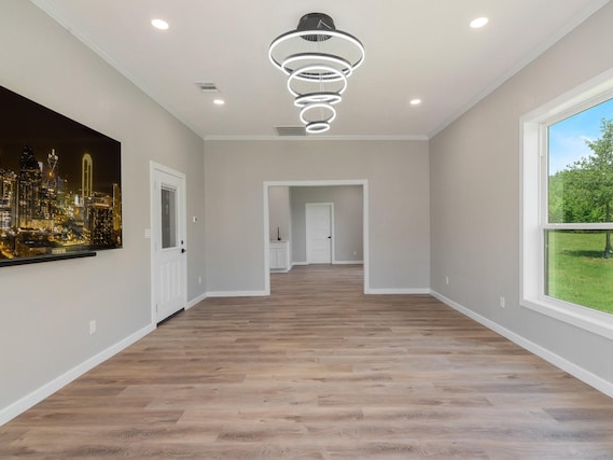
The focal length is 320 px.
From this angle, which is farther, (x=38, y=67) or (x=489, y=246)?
(x=489, y=246)

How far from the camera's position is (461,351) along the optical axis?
313 centimetres

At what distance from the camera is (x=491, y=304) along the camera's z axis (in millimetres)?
3795

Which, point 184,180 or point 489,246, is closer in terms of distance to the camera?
point 489,246

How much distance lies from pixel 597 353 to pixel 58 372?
4.13m

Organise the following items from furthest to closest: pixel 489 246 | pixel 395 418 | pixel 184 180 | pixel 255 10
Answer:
pixel 184 180 → pixel 489 246 → pixel 255 10 → pixel 395 418

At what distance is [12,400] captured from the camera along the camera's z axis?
215cm

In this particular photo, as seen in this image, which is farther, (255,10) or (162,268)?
(162,268)

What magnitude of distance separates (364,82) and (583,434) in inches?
139

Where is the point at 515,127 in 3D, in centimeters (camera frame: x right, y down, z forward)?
(218, -107, 328)

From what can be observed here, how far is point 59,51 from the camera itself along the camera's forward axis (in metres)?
2.58

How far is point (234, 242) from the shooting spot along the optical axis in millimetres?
5853

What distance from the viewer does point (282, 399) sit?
2.34 meters

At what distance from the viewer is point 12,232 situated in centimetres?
206

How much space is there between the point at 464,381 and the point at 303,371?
1315mm

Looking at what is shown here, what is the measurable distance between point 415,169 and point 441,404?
439 centimetres

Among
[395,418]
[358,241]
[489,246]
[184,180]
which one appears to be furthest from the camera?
[358,241]

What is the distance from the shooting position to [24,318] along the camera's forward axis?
2.23 m

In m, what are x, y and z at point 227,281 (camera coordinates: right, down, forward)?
(-1.43, 0.94, 5.89)

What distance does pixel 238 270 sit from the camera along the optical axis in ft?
19.3

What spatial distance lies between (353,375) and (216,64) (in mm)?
3219

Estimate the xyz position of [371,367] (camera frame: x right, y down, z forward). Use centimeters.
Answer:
(57, 122, 282)

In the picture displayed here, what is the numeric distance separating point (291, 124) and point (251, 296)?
3064mm
